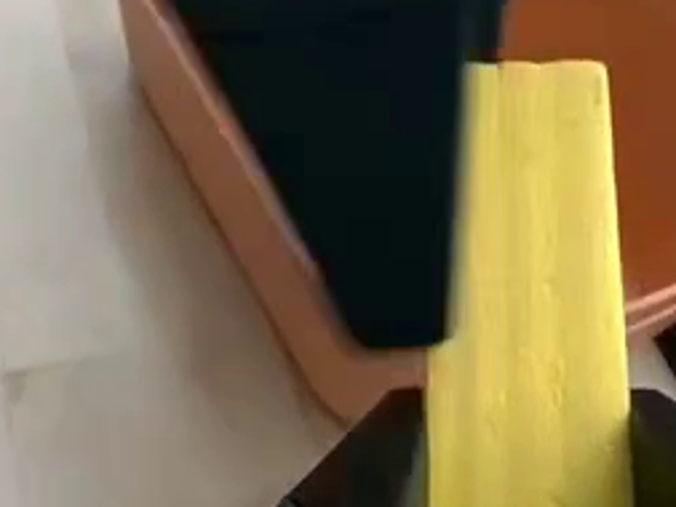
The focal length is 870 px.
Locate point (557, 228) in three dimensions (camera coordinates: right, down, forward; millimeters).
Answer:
(27, -3, 105)

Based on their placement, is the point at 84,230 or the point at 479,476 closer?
the point at 479,476

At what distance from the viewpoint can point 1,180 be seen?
1.132ft

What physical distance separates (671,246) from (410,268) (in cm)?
28.3

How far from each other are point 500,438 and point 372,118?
40mm

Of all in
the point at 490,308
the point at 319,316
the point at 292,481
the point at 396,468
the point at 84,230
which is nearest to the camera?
the point at 396,468

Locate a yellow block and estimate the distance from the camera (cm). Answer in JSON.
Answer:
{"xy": [533, 356], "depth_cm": 10.1}

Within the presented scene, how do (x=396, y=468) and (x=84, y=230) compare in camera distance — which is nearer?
(x=396, y=468)

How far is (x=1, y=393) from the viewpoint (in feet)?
0.969

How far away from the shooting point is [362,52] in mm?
85

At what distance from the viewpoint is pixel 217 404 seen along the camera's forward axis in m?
0.307

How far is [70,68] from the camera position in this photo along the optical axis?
385 millimetres

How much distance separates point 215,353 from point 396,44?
246mm

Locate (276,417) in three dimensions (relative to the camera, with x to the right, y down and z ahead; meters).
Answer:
(-0.021, 0.058, 0.309)

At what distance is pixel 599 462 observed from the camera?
9.6cm

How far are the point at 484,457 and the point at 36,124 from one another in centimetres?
30.8

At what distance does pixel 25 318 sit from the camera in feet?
1.028

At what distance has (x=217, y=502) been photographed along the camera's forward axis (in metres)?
0.287
